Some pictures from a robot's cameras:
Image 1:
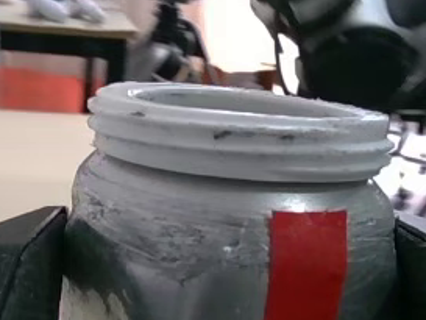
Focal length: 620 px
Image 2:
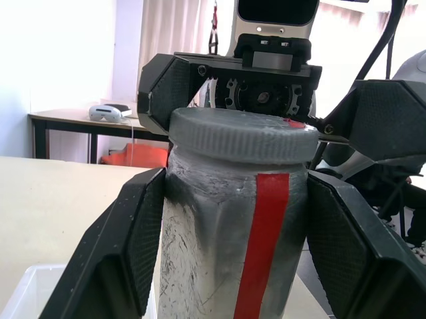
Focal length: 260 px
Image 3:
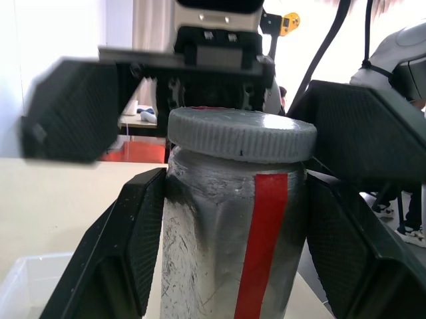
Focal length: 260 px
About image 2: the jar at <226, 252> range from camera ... 7.8 cm
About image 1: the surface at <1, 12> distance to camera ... 107.8 cm
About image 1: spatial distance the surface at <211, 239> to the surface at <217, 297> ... 0.7 cm
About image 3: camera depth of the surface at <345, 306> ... 6.4 cm
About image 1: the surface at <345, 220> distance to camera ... 7.9 cm
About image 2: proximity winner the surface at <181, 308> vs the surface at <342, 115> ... the surface at <181, 308>
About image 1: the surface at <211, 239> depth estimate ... 7.4 cm
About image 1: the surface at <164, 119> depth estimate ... 7.7 cm
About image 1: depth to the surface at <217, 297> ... 7.2 cm
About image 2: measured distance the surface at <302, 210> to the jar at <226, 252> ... 2.7 cm
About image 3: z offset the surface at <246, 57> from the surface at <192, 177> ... 4.1 cm
